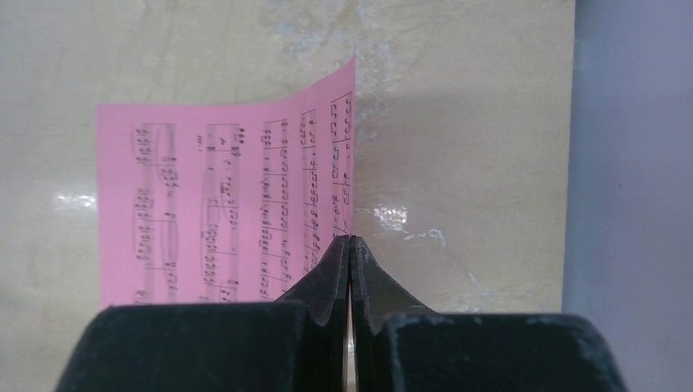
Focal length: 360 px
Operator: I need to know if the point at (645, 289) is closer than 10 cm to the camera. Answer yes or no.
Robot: no
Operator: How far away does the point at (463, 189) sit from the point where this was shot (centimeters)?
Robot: approx. 30.1 cm
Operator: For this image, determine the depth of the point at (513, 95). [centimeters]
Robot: approx. 29.6 cm
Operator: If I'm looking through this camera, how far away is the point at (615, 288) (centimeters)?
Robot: approx. 28.0 cm
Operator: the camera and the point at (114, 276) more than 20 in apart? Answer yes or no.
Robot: no
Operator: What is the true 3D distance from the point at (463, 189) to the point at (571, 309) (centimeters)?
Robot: approx. 14.5 cm
